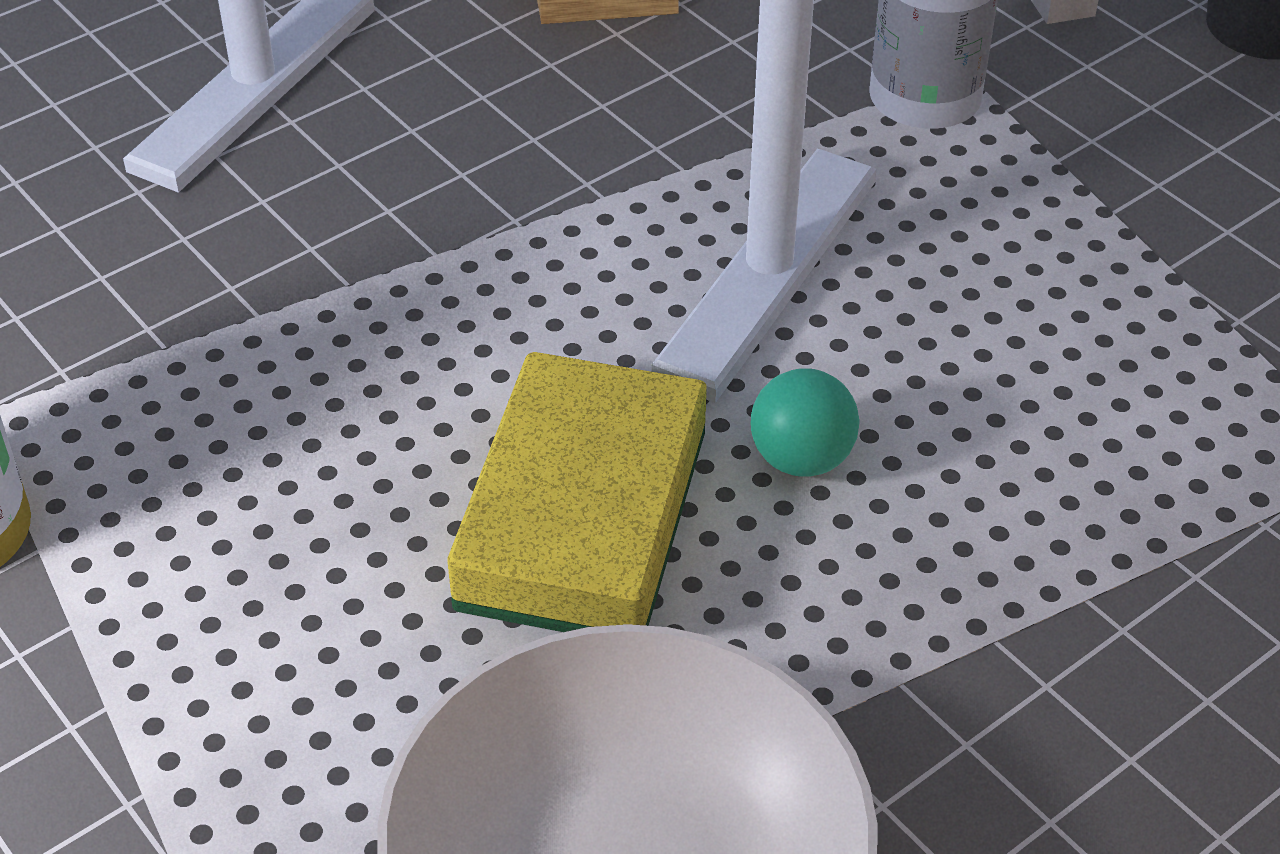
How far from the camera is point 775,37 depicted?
78.8 cm

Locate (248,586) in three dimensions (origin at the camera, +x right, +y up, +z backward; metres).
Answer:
(-0.149, -0.061, -0.775)

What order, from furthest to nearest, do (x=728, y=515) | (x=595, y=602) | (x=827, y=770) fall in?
(x=728, y=515), (x=595, y=602), (x=827, y=770)

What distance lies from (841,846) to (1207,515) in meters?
0.229

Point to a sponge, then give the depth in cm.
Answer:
(579, 496), 76.7 cm

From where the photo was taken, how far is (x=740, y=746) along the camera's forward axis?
2.325 ft

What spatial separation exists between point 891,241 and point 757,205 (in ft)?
0.282

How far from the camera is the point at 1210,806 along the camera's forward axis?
71.1cm

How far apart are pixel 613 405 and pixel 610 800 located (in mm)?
166

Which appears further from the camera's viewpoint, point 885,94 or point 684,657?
point 885,94

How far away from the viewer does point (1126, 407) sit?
841 millimetres

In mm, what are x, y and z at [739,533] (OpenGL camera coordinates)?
(39, -41, -794)

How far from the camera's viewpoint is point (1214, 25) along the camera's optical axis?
1.013 m

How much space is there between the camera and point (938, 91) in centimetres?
94.9

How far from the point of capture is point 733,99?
3.219 ft

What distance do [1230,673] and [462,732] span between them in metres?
0.283

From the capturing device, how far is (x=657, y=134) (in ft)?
3.158

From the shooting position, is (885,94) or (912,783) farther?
(885,94)
